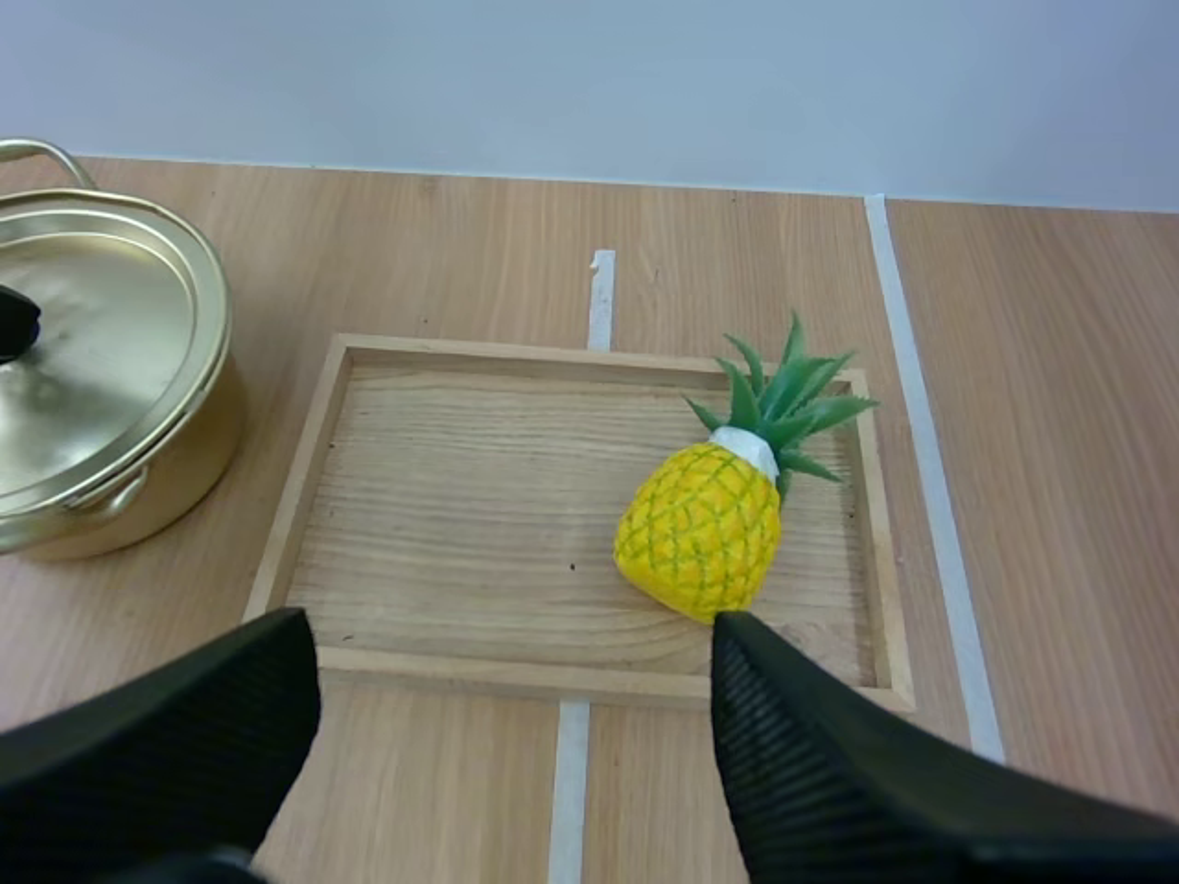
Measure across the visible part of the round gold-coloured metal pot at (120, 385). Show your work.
True size ≈ 15.8 cm
Edge pixels: (121, 196), (121, 546)
Apparent size = 546 − 196 = 350 px
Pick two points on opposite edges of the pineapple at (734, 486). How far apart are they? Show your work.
True size ≈ 11.3 cm
Edge pixels: (665, 602), (812, 358)
Apparent size = √((812 − 665)² + (602 − 358)²) = 285 px
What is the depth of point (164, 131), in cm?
43.0
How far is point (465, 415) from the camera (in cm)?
34.5
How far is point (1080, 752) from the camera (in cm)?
28.1
